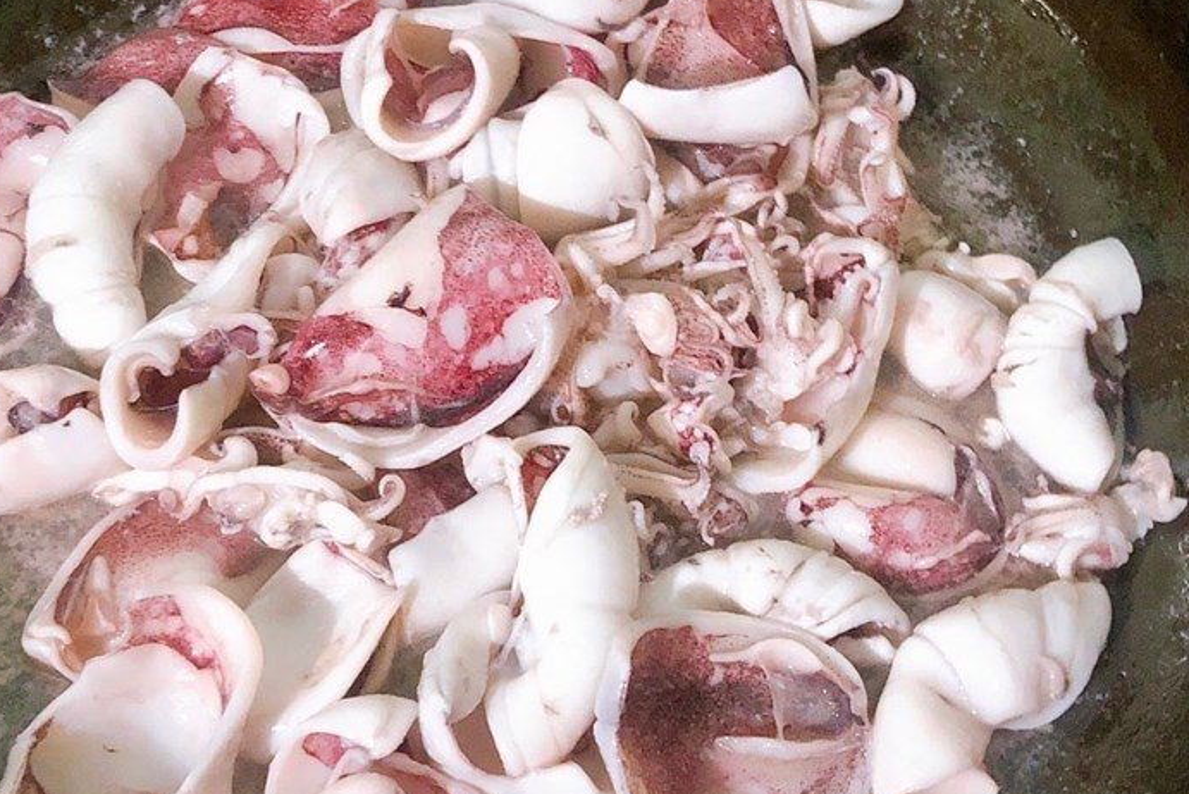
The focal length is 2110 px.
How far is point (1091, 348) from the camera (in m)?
0.426
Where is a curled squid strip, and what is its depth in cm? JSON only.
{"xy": [737, 767], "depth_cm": 38.2}
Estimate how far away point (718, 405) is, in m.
0.404
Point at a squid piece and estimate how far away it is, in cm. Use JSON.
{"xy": [544, 634], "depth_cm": 37.8}
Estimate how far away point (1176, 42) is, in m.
0.423
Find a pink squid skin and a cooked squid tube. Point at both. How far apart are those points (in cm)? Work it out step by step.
Pink squid skin: pixel (436, 367), depth ≈ 39.8 cm
Cooked squid tube: pixel (126, 767), depth ≈ 37.9 cm
Offset across the image ≈ 9.1 cm
Depth offset = 39.8 − 37.9 = 1.9 cm
Total distance = √(offset across the image² + depth offset²) = √(9.1² + 1.9²) = 9.3 cm
